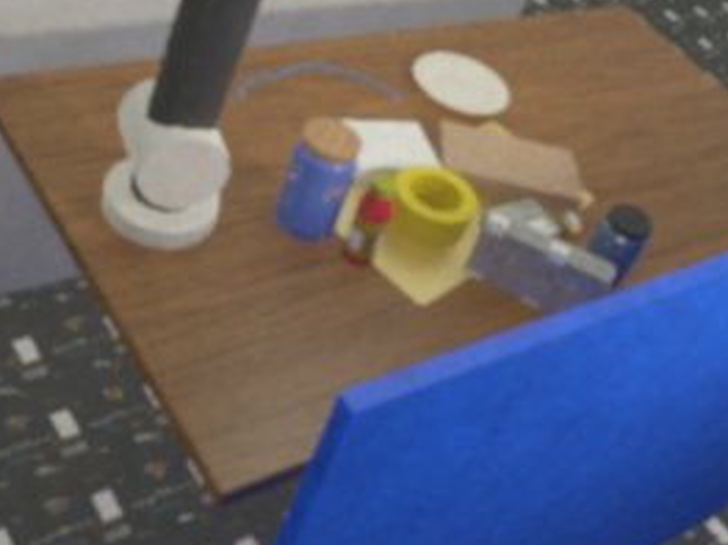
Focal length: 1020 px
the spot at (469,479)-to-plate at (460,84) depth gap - 63 centimeters
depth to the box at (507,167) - 147 centimeters
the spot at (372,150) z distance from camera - 141 centimeters
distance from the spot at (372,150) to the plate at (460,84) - 31 centimeters
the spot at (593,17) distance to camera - 197 centimeters
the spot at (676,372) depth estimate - 117 centimeters
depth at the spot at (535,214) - 141 centimeters
